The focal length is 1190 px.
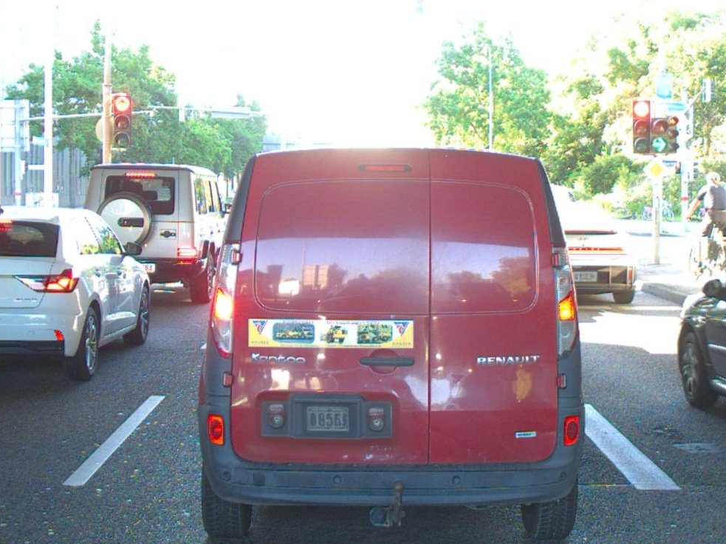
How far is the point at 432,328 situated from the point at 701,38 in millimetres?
67142

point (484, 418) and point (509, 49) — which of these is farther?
point (509, 49)

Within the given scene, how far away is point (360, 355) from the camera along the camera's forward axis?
5.09 metres

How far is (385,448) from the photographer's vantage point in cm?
507

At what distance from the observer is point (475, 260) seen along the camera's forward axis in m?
5.12

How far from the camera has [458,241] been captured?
511cm

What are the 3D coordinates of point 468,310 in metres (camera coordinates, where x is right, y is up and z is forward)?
(0.45, -0.16, 5.05)

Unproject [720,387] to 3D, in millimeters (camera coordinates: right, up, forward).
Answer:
(2638, -815, 8781)

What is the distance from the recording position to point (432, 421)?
504 centimetres

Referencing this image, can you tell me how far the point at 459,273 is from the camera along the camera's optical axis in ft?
16.5

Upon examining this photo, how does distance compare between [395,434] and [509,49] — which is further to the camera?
[509,49]

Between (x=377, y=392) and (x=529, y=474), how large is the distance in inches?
28.5

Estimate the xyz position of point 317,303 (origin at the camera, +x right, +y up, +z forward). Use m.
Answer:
(-0.19, -0.13, 5.07)

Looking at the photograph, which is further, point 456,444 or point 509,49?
point 509,49

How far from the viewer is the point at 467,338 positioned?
508 centimetres

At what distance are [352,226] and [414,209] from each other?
28 cm

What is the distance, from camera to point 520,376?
5107 mm

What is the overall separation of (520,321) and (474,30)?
7110 centimetres

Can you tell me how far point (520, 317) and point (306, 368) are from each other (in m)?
0.94

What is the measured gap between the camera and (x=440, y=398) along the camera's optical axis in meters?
5.06

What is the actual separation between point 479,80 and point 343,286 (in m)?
66.6
